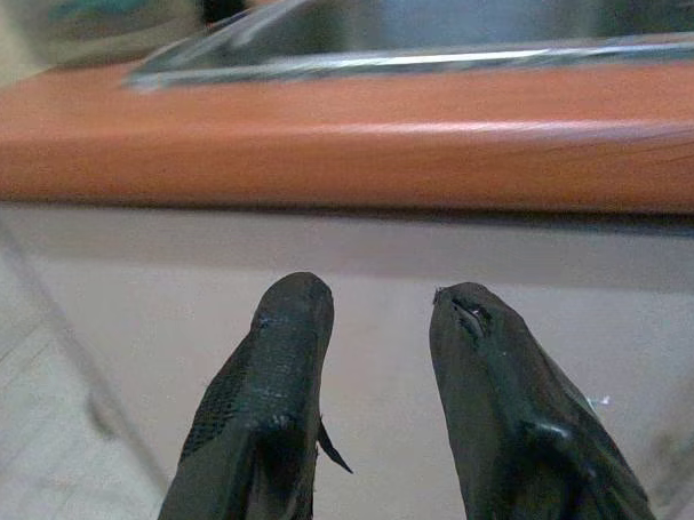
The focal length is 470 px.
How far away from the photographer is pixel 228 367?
2.67 inches

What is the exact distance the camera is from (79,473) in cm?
91.4

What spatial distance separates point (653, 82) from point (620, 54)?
32 mm

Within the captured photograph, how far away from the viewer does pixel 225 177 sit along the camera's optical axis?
0.191 meters

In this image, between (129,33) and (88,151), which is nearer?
(88,151)

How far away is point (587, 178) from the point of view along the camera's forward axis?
15.3 cm

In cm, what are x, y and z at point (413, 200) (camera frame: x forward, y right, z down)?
(17.6, 2.5, -2.2)

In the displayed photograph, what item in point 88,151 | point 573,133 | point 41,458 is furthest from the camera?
point 41,458

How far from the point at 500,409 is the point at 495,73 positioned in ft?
0.564

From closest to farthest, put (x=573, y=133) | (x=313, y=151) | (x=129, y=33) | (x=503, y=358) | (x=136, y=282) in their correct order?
(x=503, y=358), (x=573, y=133), (x=313, y=151), (x=136, y=282), (x=129, y=33)

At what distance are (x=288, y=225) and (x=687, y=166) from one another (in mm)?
147

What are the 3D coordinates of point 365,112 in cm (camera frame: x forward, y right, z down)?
(18.1, 0.7, -5.8)

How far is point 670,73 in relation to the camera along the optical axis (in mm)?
172

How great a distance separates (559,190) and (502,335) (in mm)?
103

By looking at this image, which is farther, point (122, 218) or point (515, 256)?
point (122, 218)

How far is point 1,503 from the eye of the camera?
0.886m

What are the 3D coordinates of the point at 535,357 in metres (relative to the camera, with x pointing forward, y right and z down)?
(0.068, 0.028, 0.014)

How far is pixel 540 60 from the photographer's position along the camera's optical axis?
0.197m

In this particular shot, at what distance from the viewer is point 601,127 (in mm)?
149

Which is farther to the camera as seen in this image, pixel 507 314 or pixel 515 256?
pixel 515 256

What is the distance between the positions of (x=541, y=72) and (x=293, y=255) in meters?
0.132

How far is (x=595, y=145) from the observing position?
0.150 metres

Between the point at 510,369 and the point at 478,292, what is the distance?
25 millimetres
